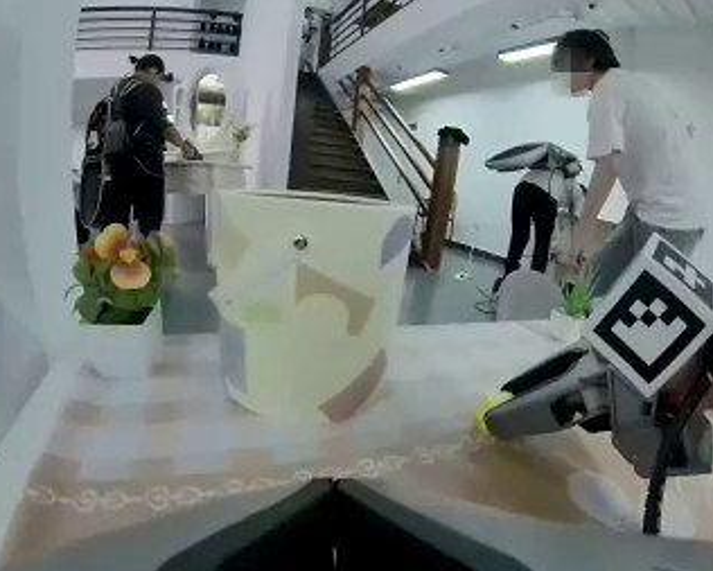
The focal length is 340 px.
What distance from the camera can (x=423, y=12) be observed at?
3.180 m

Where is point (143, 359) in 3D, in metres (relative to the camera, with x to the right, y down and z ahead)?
(-0.208, 0.070, 0.290)

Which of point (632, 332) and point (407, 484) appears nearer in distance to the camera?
point (632, 332)

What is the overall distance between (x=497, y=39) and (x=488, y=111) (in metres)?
0.838

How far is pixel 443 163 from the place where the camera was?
3045mm

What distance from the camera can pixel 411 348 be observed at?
17.74 inches

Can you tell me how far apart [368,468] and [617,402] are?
0.182m

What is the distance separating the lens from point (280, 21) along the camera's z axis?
7.610ft

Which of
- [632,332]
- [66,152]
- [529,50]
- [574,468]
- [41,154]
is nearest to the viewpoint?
[632,332]

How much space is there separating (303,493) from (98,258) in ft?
0.912

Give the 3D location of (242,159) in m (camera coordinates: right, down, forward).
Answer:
(-0.885, -1.014, 2.545)

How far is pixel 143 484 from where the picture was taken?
0.184m

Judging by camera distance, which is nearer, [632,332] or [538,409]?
[632,332]

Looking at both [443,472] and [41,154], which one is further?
[41,154]

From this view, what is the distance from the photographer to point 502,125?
3667 millimetres

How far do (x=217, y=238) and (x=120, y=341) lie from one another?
14.1 centimetres

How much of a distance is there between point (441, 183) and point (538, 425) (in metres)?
3.119

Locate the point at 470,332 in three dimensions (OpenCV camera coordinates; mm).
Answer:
(183, 74, 531)

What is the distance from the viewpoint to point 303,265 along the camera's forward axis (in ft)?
0.771

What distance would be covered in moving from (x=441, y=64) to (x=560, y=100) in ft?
5.987

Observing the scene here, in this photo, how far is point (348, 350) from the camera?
0.267 metres

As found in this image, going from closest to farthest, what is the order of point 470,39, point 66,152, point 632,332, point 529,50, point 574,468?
point 632,332 < point 574,468 < point 66,152 < point 529,50 < point 470,39

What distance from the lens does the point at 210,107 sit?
2658 mm
